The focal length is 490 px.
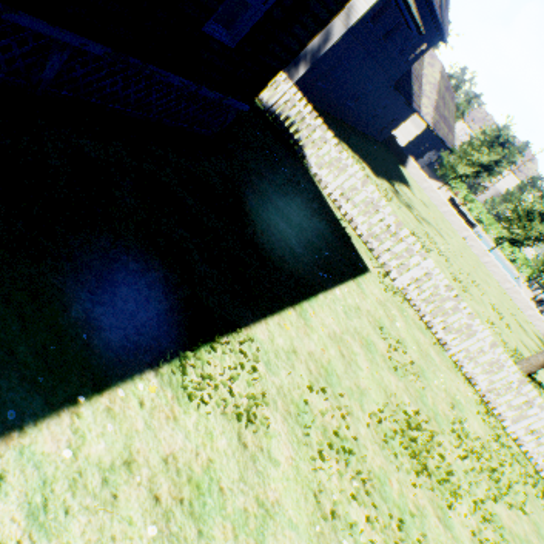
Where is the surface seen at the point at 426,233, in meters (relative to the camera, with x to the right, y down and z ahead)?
(8.05, -2.11, 27.35)

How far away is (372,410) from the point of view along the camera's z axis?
29.0 ft

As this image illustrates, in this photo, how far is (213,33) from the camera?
7884 millimetres

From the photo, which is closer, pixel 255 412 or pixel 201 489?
pixel 201 489

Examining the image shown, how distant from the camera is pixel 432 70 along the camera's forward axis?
48.8 metres

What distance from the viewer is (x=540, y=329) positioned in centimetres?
3985

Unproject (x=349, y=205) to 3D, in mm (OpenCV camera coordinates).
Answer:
(2306, -2088, 15632)

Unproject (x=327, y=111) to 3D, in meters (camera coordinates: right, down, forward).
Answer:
(2.99, -9.12, 28.16)

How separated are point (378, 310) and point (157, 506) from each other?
360 inches

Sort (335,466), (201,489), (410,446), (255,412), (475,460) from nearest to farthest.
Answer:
(201,489)
(255,412)
(335,466)
(410,446)
(475,460)

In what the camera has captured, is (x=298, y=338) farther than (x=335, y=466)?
Yes

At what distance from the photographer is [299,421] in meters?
6.87

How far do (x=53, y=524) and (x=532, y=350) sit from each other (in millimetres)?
31292

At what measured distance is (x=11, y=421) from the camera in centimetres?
369

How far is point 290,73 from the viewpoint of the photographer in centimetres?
2255

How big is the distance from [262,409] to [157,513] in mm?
2224

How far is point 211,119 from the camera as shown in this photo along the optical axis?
11105mm

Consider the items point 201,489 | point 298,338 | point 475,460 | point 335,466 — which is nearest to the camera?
point 201,489

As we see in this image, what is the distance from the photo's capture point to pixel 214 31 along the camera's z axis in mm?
7955

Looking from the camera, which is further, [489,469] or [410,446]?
[489,469]

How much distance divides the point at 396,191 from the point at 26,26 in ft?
84.4

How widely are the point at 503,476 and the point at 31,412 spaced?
11457 mm

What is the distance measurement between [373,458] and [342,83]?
880 inches
